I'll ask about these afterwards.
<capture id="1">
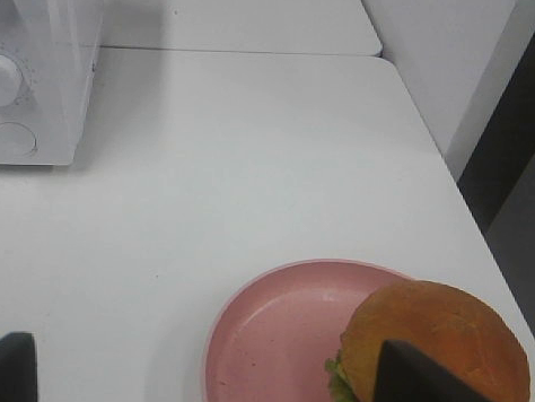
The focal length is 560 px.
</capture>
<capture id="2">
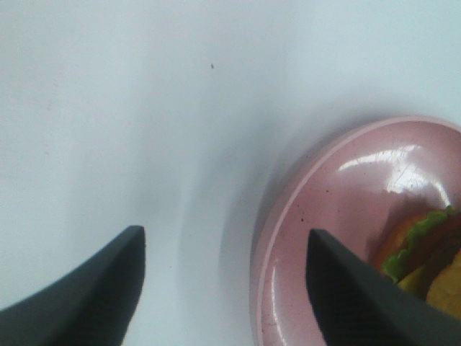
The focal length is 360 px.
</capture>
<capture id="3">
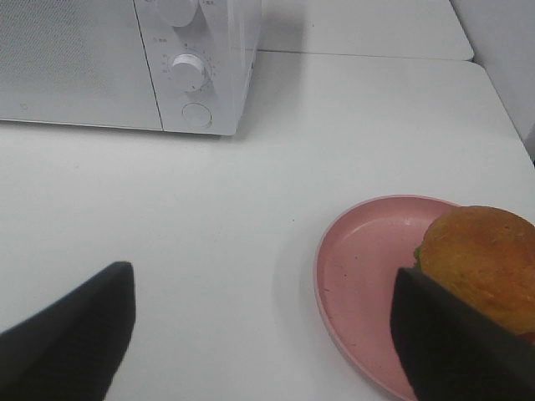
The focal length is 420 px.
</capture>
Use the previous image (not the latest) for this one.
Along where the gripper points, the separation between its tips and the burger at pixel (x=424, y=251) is 3 in.
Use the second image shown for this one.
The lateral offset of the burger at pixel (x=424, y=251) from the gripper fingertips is 4 in right.
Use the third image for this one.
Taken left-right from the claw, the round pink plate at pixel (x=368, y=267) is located 4 in right.
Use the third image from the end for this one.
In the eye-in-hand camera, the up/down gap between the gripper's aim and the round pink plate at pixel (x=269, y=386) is 6 in down.
